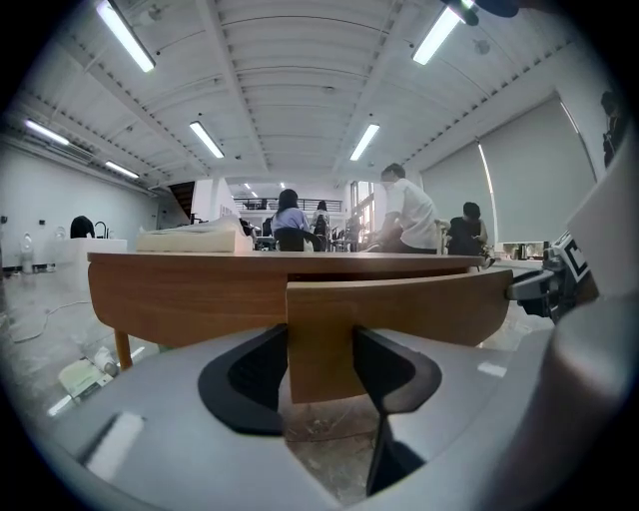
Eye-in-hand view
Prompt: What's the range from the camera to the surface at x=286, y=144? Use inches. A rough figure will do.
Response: 121 inches

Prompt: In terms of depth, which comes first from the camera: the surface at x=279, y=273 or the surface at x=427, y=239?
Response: The surface at x=279, y=273

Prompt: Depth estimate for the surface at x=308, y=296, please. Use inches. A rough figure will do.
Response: 4 inches

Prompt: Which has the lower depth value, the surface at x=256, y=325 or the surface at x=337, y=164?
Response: The surface at x=256, y=325

